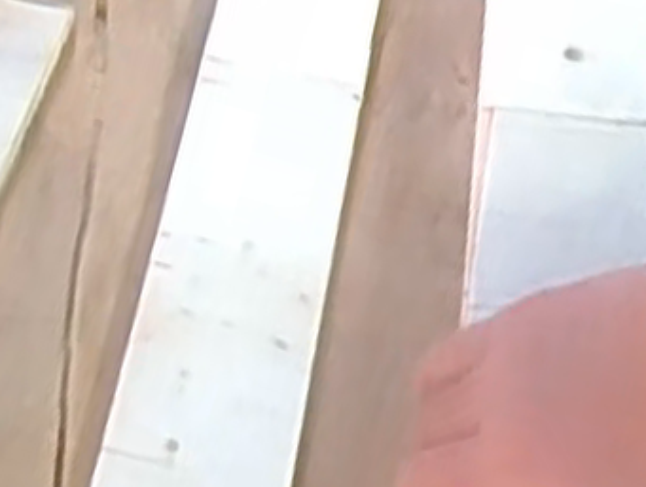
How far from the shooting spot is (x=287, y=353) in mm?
510

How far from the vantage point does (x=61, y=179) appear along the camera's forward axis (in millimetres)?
560

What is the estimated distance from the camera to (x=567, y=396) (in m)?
0.410

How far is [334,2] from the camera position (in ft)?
1.927

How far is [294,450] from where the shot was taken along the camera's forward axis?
1.630 feet

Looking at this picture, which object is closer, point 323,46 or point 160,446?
point 160,446

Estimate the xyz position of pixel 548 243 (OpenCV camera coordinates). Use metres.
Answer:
(0.086, 0.000, 0.507)

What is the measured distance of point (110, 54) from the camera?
0.589 m

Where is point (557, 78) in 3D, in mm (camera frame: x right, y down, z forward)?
(97, -68, 542)

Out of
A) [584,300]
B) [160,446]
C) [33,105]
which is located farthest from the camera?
[33,105]

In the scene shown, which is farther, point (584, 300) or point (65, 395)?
point (65, 395)

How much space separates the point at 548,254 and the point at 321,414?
10.6 centimetres

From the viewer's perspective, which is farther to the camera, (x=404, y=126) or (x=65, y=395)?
(x=404, y=126)

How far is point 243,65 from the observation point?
571mm

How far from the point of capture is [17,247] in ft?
1.781

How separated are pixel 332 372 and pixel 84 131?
156mm

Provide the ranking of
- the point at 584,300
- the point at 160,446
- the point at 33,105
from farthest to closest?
the point at 33,105 → the point at 160,446 → the point at 584,300

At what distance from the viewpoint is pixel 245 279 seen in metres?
0.523

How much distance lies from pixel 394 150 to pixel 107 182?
123 millimetres

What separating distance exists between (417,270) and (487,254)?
38 millimetres

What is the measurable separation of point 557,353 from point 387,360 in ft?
0.370

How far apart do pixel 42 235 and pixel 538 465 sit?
0.237m

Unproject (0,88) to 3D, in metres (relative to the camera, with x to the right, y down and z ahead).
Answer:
(-0.138, -0.067, 0.563)
